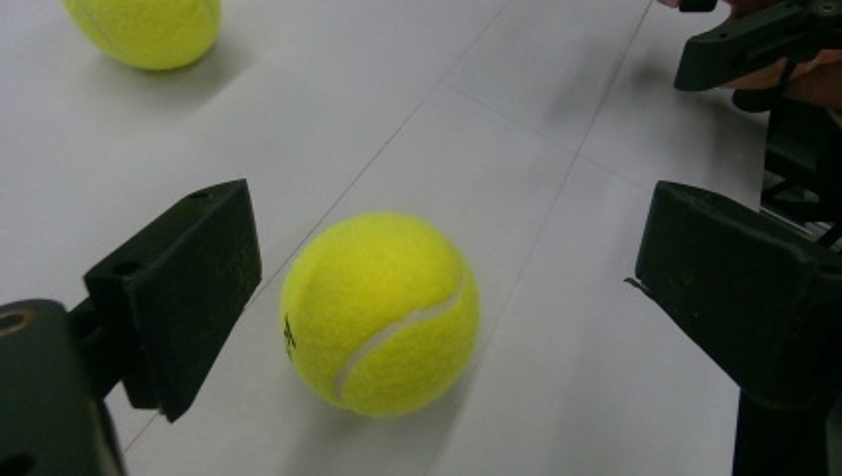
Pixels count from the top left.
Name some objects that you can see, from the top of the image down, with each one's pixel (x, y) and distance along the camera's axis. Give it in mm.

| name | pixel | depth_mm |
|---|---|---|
| yellow tennis ball | [143, 34] | 193 |
| yellow tennis ball | [380, 312] | 118 |

